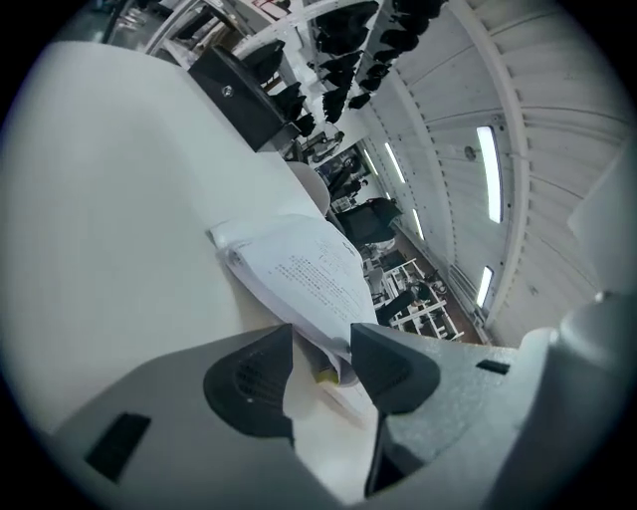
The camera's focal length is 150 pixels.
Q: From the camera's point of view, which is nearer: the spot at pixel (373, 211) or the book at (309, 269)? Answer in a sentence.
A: Of the spot at pixel (373, 211) and the book at (309, 269), the shallower in depth is the book at (309, 269).
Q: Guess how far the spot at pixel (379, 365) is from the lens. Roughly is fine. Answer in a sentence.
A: The z-distance from the camera to the spot at pixel (379, 365) is 6 cm.
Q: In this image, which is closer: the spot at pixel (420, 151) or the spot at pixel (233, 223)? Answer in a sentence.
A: Comparing how far the spot at pixel (420, 151) and the spot at pixel (233, 223) are from the camera, the nearer is the spot at pixel (233, 223).
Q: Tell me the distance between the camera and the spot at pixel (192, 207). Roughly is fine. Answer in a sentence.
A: From the lens, the spot at pixel (192, 207) is about 9 cm away.
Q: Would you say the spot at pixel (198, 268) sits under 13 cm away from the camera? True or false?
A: True.
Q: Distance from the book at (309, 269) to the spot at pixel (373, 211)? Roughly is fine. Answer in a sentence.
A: Measured in 3D, the distance from the spot at pixel (373, 211) to the book at (309, 269) is 112 cm.
